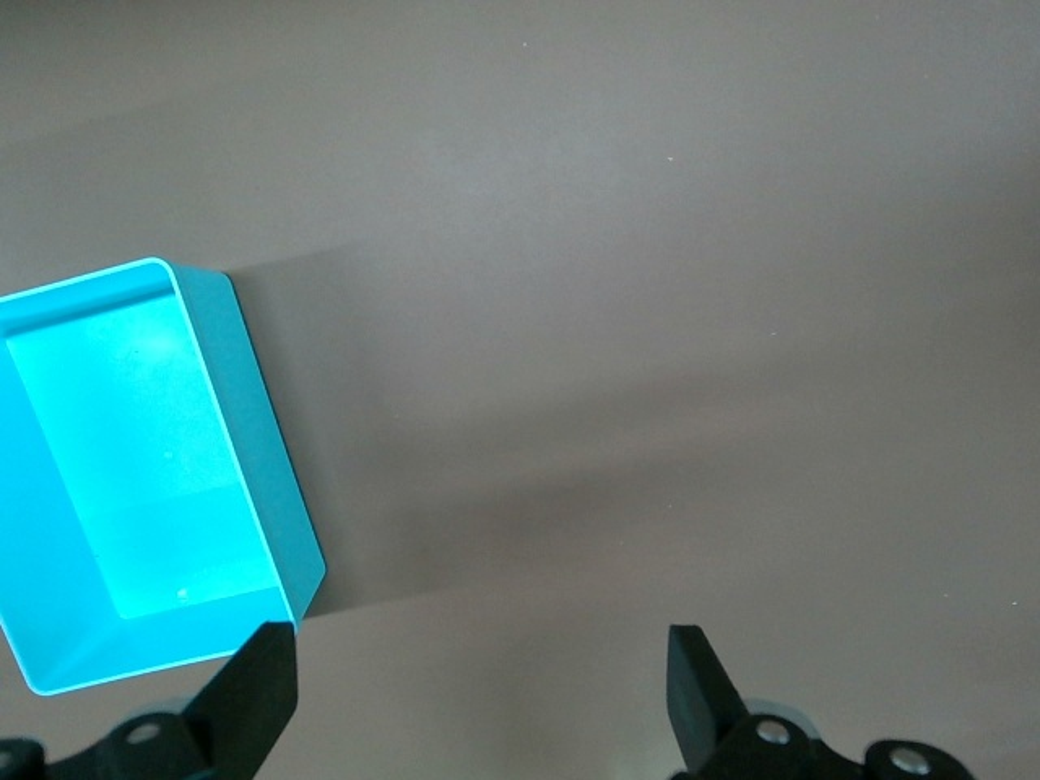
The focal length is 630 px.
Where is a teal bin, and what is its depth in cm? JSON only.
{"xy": [262, 439], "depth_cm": 53.7}
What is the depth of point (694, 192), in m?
0.529
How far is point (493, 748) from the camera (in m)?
0.645
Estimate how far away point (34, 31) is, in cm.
52.0
